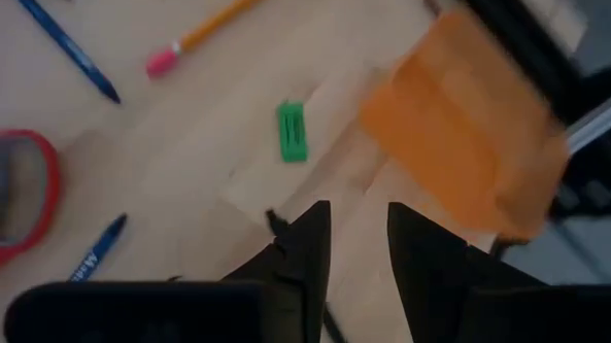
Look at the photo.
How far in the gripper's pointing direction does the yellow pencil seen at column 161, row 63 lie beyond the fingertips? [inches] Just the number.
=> 6.1
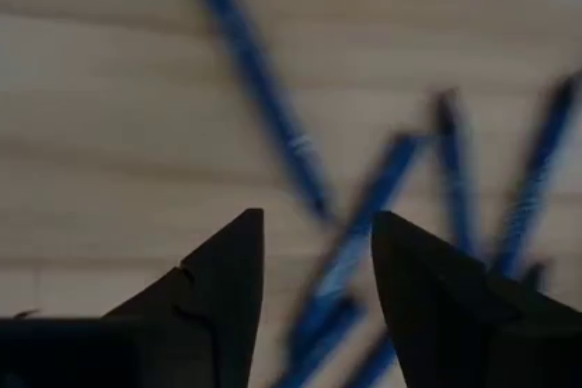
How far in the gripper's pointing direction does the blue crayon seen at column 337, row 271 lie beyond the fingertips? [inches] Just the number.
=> 1.4
